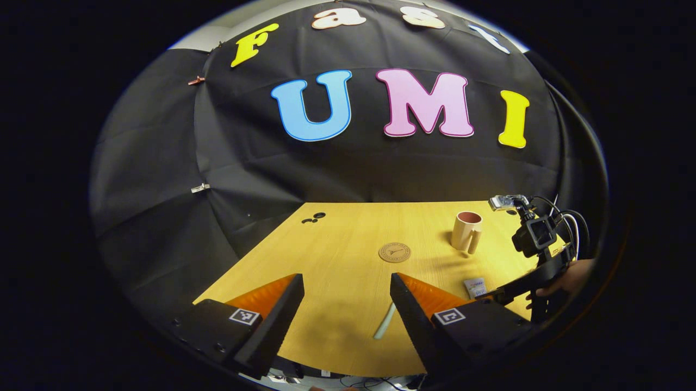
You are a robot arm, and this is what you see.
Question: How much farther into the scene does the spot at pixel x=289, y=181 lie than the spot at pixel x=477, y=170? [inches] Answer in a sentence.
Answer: Depth difference is 7 in.

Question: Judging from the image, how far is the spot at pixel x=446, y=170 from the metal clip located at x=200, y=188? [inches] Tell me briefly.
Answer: 43 in

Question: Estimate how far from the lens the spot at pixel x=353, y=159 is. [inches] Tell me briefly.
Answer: 27 in, roughly.

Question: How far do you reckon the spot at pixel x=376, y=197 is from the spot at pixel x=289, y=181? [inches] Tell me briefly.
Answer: Just about 16 in.

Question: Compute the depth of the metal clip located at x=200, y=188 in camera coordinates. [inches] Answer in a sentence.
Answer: I'd estimate 23 in.

